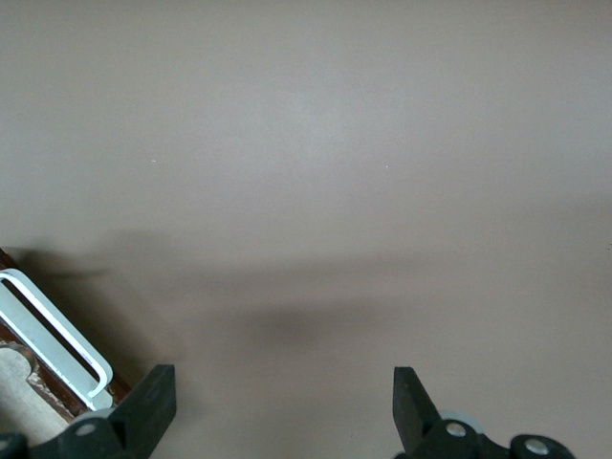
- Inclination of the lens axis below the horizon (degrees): 81°
